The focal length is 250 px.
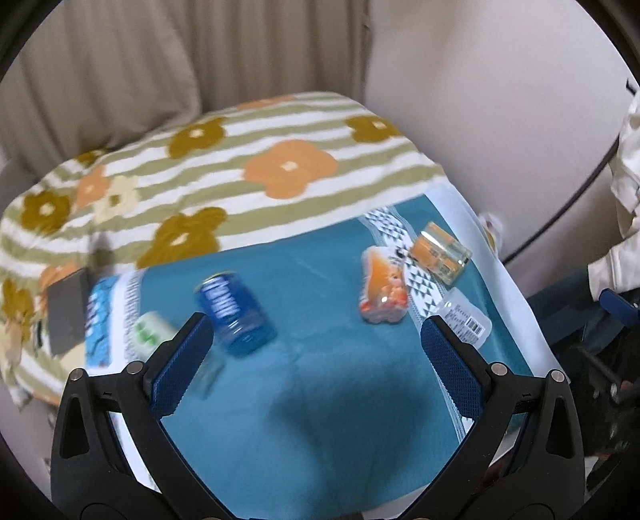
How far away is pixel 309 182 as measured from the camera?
705 millimetres

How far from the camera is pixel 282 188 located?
2.266ft

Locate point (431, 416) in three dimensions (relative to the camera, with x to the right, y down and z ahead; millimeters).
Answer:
(139, 209, 227)

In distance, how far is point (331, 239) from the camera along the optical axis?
1.229 ft

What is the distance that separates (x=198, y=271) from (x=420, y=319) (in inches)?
12.79

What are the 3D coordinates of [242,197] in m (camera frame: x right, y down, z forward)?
(-0.216, -0.141, 0.673)

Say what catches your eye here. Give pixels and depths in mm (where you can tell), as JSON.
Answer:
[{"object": "blue cup", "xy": [234, 314], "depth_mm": 244}, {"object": "laptop", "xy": [66, 316]}, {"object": "green-white cup", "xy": [150, 334], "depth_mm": 222}, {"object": "blue tablecloth", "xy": [328, 400], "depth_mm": 246}, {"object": "orange cup", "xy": [441, 254], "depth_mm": 303}, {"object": "clear white cup", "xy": [466, 322]}]

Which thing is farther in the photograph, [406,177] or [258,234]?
[406,177]

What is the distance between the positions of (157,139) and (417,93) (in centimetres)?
114.2

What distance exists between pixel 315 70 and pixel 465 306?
1.353 meters

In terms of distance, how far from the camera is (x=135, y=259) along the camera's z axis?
55.7 cm

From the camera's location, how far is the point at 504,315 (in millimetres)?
258

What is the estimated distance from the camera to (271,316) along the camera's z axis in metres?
0.304

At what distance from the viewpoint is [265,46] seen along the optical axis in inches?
35.42

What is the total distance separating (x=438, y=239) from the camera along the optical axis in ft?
1.014

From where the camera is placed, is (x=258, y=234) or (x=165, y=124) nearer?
(x=258, y=234)

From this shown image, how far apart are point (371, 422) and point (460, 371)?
223 millimetres

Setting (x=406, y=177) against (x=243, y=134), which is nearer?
(x=406, y=177)
